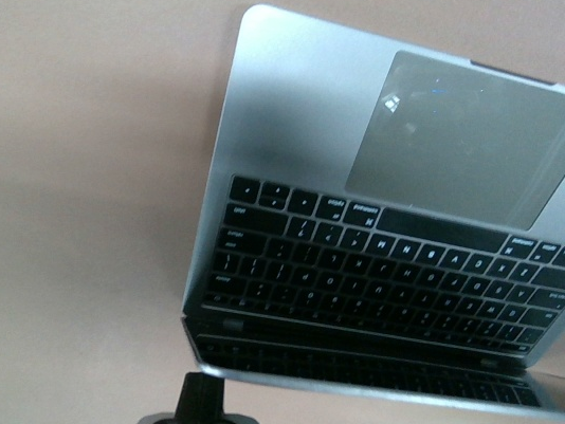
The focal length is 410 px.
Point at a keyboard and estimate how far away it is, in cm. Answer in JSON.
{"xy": [307, 256], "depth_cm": 28.3}
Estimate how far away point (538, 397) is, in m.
0.287
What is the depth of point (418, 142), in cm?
24.3
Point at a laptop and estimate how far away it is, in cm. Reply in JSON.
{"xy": [380, 245], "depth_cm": 27.9}
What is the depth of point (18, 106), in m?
0.234
